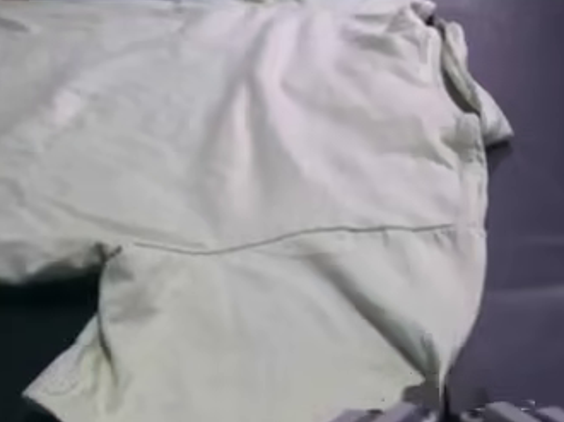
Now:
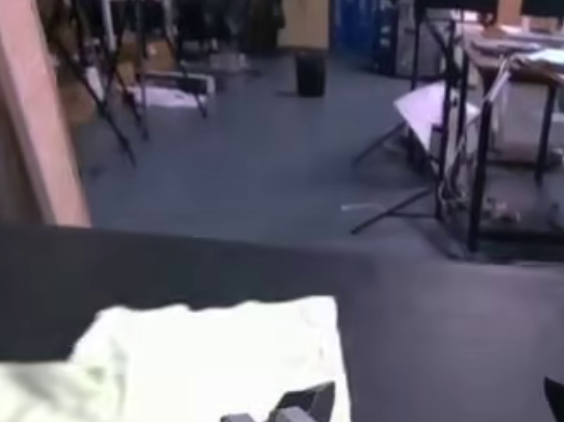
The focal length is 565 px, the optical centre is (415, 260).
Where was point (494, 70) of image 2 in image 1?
out of view
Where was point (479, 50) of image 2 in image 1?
out of view
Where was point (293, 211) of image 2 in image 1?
hidden
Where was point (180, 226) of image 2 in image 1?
hidden
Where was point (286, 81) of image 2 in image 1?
out of view
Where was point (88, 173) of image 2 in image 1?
hidden
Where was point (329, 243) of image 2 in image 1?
hidden
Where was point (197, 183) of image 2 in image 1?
hidden
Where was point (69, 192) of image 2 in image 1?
hidden
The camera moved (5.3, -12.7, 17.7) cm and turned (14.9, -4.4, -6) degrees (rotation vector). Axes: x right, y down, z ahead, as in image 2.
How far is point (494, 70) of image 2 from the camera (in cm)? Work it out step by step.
In image 1: out of view, so can't triangulate
Depth by eye ≈ 198.3 cm
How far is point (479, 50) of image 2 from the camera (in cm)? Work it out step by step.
In image 1: out of view, so can't triangulate
Depth by eye ≈ 231.3 cm
